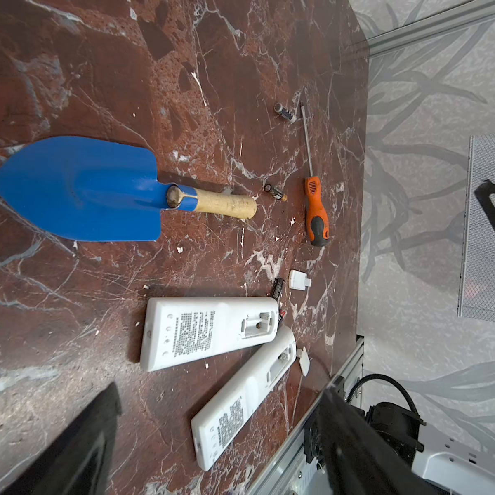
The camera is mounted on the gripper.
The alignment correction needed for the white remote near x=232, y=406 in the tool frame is 1.6 cm to the right and 16.8 cm down.
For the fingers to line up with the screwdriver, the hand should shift 15.7 cm to the right.
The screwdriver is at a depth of 42.6 cm.
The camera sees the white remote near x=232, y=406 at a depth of 27.5 cm.
